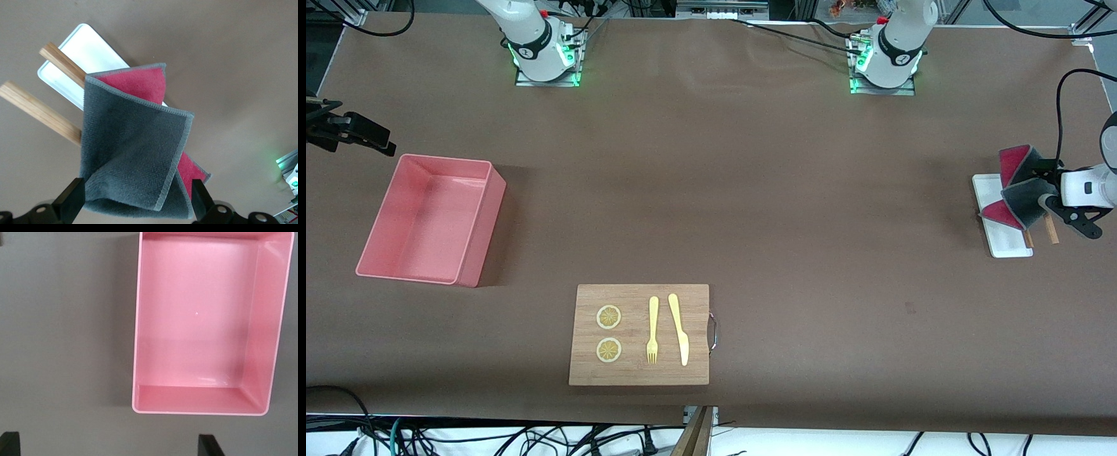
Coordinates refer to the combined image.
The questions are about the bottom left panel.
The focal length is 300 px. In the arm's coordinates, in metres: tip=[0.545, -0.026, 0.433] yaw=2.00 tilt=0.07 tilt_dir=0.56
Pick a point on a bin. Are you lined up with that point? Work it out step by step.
Bin: at (273, 321)
Spot straight below the gripper: (121, 319)
Offset right in the image ≈ 0.256 m
Offset up in the image ≈ 0.006 m
Image right, in the arm's axes = (cos(yaw), sin(yaw)) = (cos(2.00), sin(2.00)) = (-0.416, 0.909)
Image up, in the arm's axes = (-sin(yaw), cos(yaw)) = (-0.909, -0.416)
Move = offset right · image right + offset up · image up = 0.256 · (-0.416, 0.909) + 0.006 · (-0.909, -0.416) = (-0.112, 0.230) m
Target = tip + move = (0.545, -0.026) + (-0.112, 0.230) = (0.433, 0.204) m
Distance to move = √((-0.112)² + 0.230²) = 0.256 m
Lined up (within 0.02 m)? 0.256 ≥ 0.02, so no
